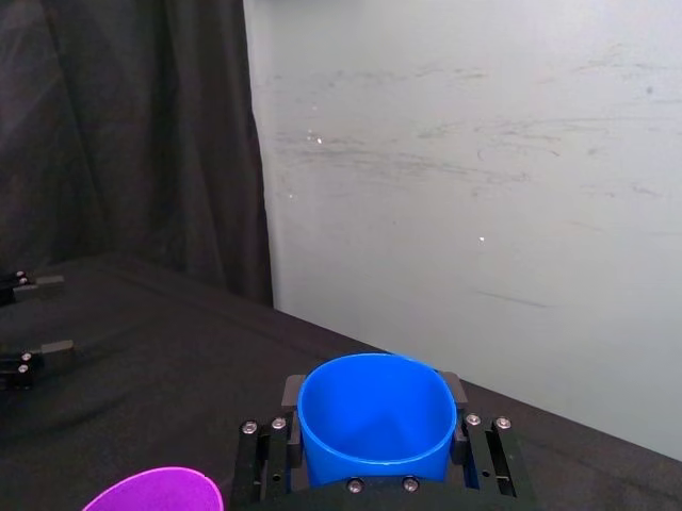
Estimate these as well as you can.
Q1. Taking depth into account, what's the distance between pixel <84, 188> and the blue cup at <373, 416>? [cm]
A1. That's roughly 71.5 cm.

Q2. From where this photo was taken, how far away is pixel <359, 261>? [cm]
A2. Depth: 80.3 cm.

Q3. Estimate the camera's range to the blue cup at <373, 416>. [cm]
A3. Roughly 18.4 cm from the viewpoint.

